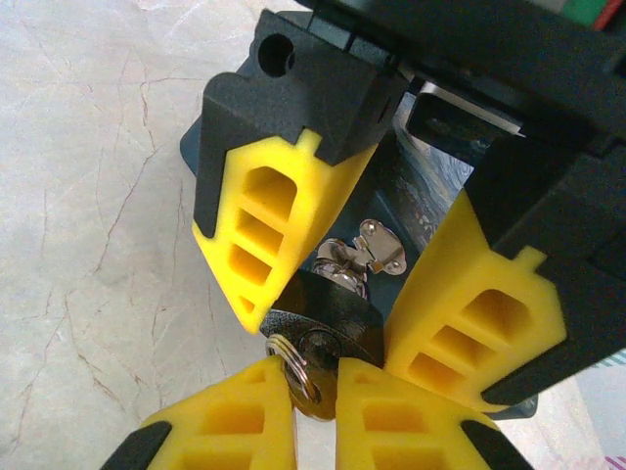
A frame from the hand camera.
Operator: Which has the larger distance to the camera, the worktop at (98, 196) or the padlock at (328, 318)? Return JSON.
Robot: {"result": "worktop"}
Operator: What depth would a depth sensor at the camera report for the surface at (403, 393), in inches? Return JSON.
Robot: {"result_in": 2.8}
Operator: Which is the closer of the two, the surface at (202, 77) or the surface at (427, 303)? Return JSON.
Robot: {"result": "surface at (427, 303)"}
Operator: What's the length of the vector from the surface at (31, 243) to the padlock at (328, 318), in inches? Return JSON.
Robot: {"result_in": 3.8}
Operator: Tell me if the surface at (522, 386) is beyond 1 inch from the camera. Return JSON.
Robot: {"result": true}
Operator: what is distance of the surface at (369, 262) to the camera
Measure in inches. Return JSON.
Robot: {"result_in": 4.6}
Operator: 10 inches — is the surface at (99, 167) closer than that to the camera? Return JSON.
Robot: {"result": true}
Operator: Give me the depth of the surface at (31, 243). Measure in inches. Return JSON.
Robot: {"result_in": 4.7}
